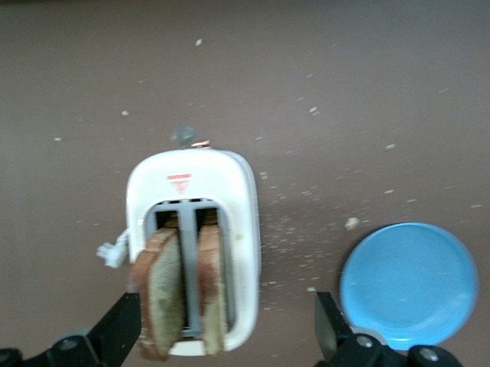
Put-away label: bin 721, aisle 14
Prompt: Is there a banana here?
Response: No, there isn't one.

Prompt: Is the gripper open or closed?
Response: It's open.

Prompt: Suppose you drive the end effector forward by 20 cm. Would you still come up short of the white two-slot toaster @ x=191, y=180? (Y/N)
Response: N

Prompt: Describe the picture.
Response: A white toaster with two slices of bread and a round blue dish sit on a brown surface scattered with crumbs, with black gripper fingers at the bottom edge.

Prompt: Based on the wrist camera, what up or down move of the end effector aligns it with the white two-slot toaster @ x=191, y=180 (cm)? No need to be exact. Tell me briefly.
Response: Nudge it 6 cm up.

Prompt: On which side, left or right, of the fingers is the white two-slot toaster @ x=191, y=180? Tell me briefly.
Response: Pretty sure it's left.

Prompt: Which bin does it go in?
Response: It goes in bin 721.

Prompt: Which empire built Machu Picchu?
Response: The Inca Empire built Machu Picchu.

